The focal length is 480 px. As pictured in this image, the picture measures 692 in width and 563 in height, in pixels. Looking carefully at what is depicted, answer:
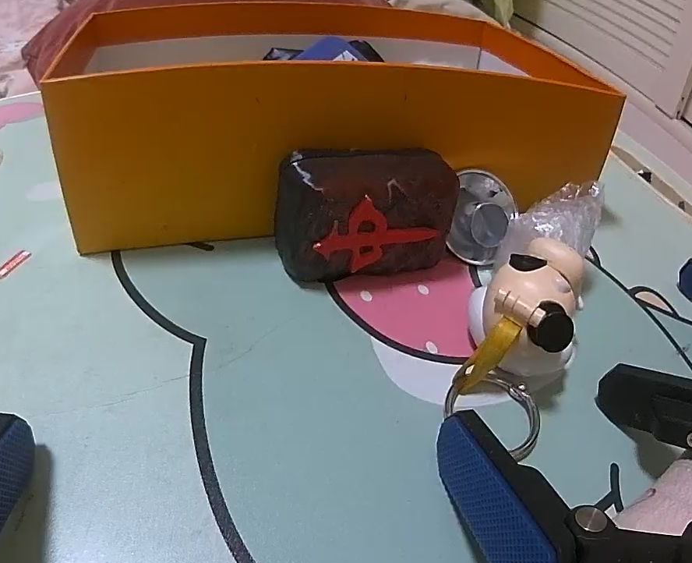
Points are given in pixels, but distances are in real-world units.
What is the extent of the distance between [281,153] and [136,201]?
51 millimetres

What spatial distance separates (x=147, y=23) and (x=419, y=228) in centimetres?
17.6

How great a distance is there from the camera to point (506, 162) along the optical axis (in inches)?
7.24

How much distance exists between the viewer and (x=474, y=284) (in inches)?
6.79

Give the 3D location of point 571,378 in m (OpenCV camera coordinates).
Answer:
(0.076, 0.031, 0.145)

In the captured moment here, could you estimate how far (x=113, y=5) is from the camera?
0.30 metres

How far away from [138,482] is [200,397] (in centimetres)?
2.9

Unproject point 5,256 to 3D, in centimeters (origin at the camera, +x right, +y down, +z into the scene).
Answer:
(-12.5, -0.9, 14.6)

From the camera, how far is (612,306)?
0.18 meters

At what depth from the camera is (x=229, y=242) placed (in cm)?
16.9

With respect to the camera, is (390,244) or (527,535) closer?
(527,535)

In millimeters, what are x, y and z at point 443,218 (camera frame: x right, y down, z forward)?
(33, -21, 160)

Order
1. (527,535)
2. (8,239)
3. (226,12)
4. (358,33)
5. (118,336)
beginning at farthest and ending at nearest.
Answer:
(358,33) → (226,12) → (8,239) → (118,336) → (527,535)

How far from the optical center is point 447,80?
15.2 centimetres

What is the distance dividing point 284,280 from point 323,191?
0.114 feet

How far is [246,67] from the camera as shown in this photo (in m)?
0.13

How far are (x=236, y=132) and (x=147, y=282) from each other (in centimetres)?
5.7

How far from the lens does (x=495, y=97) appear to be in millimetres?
161

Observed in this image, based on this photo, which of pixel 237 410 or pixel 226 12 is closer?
pixel 237 410

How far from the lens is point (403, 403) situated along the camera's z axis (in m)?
0.13

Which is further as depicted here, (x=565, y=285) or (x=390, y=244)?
(x=390, y=244)

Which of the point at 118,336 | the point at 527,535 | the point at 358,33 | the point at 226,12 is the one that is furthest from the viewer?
the point at 358,33

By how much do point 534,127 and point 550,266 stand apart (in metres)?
0.07
